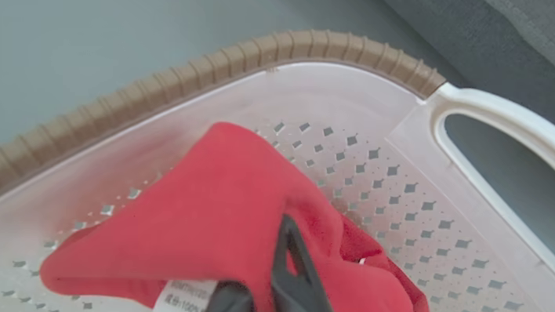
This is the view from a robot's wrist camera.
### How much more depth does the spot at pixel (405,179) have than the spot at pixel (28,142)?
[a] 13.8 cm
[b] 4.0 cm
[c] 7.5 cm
[c] 7.5 cm

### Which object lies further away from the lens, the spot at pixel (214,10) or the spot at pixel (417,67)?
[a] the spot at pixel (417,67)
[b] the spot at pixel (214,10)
[b] the spot at pixel (214,10)

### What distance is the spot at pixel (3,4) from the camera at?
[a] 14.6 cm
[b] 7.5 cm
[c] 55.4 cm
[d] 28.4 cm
[d] 28.4 cm

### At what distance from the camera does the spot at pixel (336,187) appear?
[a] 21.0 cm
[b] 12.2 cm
[a] 21.0 cm

